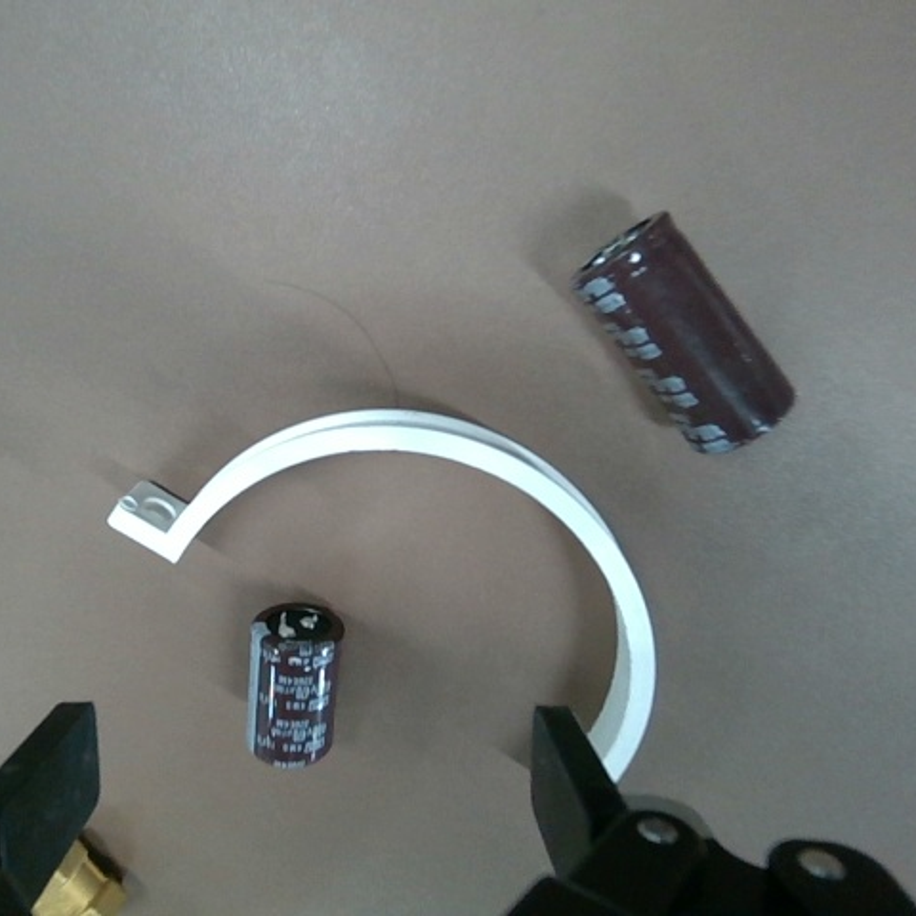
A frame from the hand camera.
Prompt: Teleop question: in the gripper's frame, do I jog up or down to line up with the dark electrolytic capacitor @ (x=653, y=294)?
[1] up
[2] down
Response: 1

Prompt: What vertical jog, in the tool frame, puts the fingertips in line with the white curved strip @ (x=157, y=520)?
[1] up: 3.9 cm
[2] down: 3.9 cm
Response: 1

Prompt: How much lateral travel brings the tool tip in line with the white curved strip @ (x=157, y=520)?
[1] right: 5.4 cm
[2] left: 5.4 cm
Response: 2

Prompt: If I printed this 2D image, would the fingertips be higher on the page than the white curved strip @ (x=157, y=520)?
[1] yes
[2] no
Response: 2

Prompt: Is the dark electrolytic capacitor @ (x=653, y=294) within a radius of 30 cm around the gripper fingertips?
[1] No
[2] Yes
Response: 2

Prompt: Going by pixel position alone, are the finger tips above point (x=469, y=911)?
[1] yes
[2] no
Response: 1

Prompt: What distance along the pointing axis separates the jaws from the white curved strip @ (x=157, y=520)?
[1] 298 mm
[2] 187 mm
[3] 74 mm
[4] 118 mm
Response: 3

